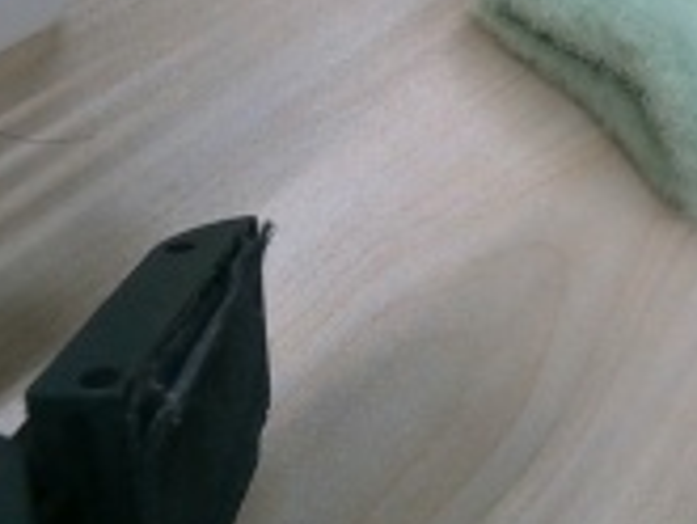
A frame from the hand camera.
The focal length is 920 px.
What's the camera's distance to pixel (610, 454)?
13.3 centimetres
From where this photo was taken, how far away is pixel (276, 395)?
12.9 centimetres
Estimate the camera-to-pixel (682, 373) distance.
14.1 centimetres
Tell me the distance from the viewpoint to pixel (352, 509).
12.4 centimetres
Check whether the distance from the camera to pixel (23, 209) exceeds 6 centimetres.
yep
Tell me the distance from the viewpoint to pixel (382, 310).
13.7 centimetres
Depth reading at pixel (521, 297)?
14.1 centimetres
